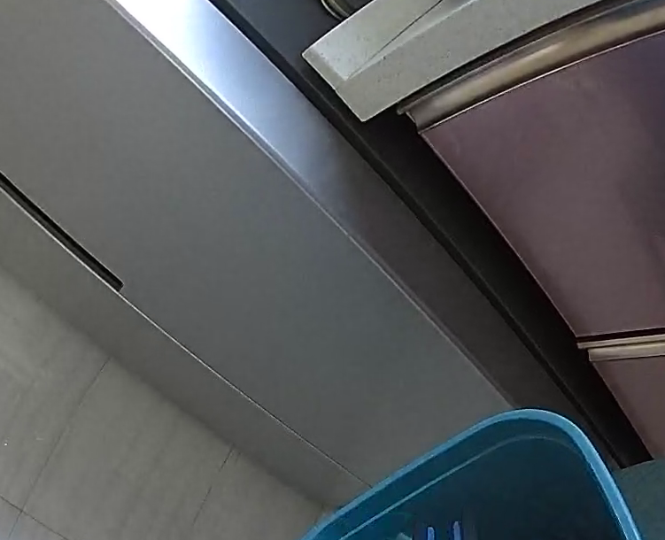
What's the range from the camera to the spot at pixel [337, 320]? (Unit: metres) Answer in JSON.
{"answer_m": 0.599}

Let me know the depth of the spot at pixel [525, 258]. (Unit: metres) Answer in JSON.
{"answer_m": 0.521}

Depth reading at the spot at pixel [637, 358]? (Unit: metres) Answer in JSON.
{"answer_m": 0.530}

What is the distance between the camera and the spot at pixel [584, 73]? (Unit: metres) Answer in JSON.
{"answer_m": 0.347}

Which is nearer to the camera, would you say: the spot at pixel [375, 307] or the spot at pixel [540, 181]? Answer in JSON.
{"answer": "spot at pixel [540, 181]"}

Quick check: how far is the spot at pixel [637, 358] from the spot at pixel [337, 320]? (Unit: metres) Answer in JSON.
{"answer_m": 0.339}

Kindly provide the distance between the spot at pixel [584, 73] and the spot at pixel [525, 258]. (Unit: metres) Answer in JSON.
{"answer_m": 0.221}

